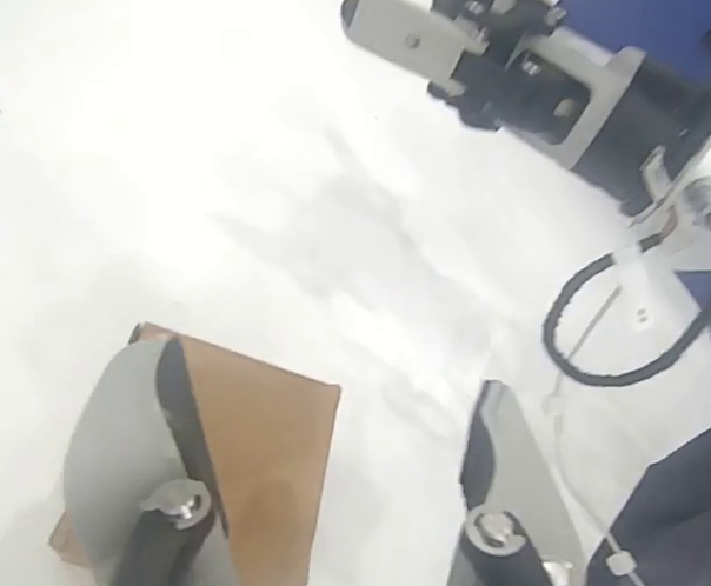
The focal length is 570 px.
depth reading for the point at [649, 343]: 500 mm
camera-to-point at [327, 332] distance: 339 mm
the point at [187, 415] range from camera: 106 mm
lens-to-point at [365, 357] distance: 343 mm
